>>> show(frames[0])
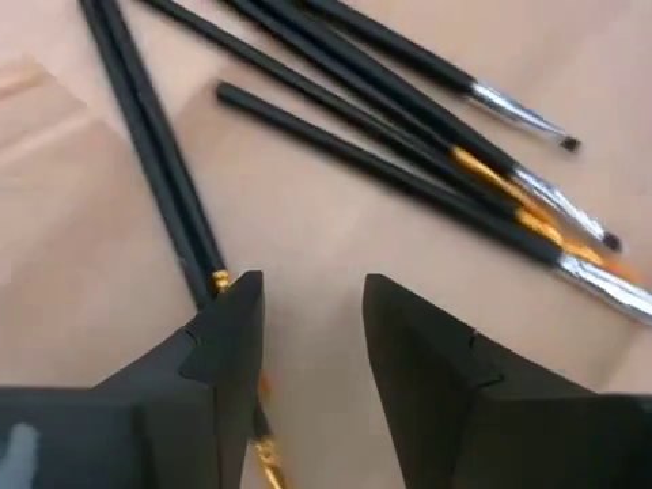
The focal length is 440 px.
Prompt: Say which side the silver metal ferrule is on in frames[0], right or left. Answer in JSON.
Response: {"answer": "right"}

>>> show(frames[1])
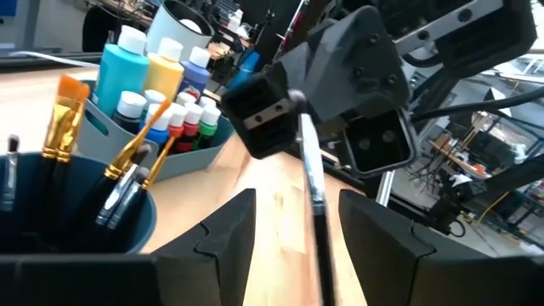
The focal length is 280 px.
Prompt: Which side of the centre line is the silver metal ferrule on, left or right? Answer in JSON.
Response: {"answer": "left"}

